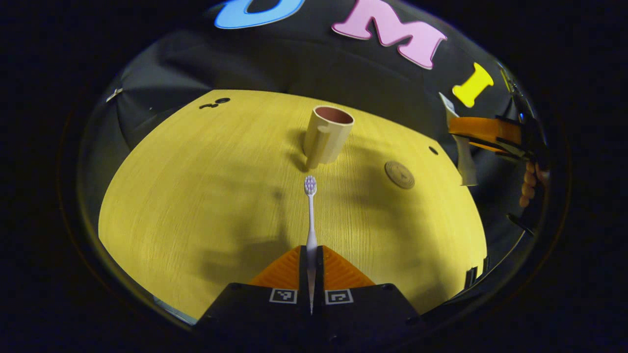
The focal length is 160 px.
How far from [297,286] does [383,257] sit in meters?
0.19

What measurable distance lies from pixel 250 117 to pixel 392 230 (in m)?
0.44

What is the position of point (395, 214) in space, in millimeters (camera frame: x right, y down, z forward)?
(158, 76, 266)

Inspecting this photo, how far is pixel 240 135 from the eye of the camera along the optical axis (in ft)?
1.03

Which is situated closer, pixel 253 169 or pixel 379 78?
pixel 253 169

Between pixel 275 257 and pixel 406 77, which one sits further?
pixel 406 77

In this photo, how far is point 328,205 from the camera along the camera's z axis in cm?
24.9

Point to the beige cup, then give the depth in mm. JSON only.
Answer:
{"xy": [327, 135], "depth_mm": 223}

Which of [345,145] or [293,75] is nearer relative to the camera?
[345,145]

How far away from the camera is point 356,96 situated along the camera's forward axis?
48.5 cm

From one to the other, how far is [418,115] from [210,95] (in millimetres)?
852

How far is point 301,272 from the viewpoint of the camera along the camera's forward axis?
8.8 centimetres

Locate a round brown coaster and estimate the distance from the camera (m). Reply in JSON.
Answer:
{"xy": [399, 175], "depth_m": 0.350}

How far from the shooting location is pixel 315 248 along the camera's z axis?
0.13 metres

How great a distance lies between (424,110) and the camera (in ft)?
1.54

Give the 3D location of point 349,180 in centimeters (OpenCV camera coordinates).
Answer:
(6.9, 0.1, 29.7)

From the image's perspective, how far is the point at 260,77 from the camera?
1.410ft

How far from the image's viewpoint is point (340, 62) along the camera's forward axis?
1.167 feet

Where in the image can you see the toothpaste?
(465,162)

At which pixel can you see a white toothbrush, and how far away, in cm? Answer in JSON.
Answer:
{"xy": [310, 210], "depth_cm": 16.3}

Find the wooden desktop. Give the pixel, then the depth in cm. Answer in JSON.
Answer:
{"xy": [196, 196], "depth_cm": 19.6}

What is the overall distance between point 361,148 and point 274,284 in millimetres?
382
